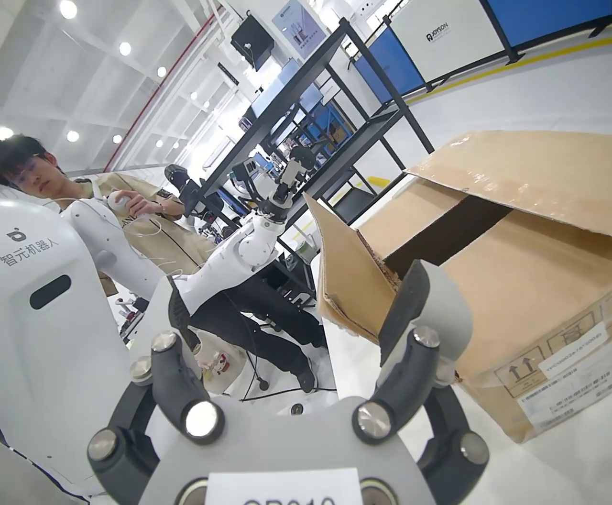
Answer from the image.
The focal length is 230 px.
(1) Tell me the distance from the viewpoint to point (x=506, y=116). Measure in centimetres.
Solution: 151.3 cm
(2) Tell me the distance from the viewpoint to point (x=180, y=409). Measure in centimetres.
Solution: 6.3 cm
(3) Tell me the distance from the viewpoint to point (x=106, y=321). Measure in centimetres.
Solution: 38.1 cm
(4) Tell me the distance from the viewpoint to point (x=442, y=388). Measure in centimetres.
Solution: 7.9 cm
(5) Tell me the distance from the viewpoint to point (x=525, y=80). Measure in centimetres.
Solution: 159.7 cm
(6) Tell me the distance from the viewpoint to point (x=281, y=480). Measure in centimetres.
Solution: 5.5 cm
